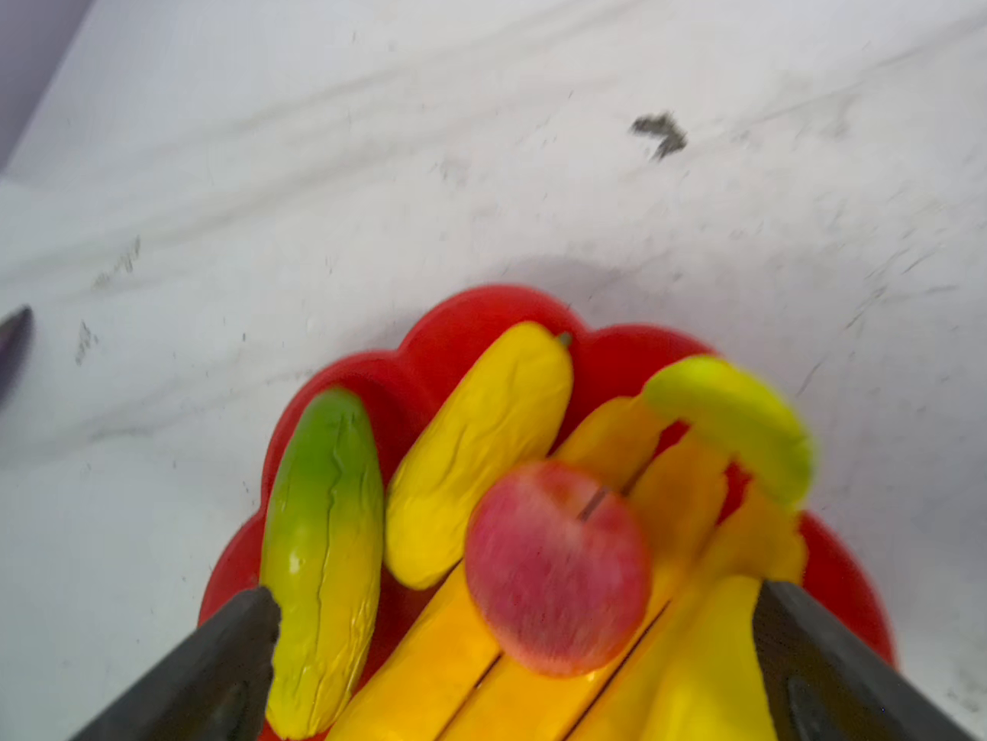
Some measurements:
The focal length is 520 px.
[request] Suppose the green-yellow fruit seen at (x=324, y=518) gets flicked horizontally so it crosses the whole picture before leaving. Does it go left or right?
[reply] Right
[request] Which way would you flick the red apple, left or right from the camera's view, to shrink its gap to the green-yellow fruit seen at (x=324, y=518)?
[reply] Left
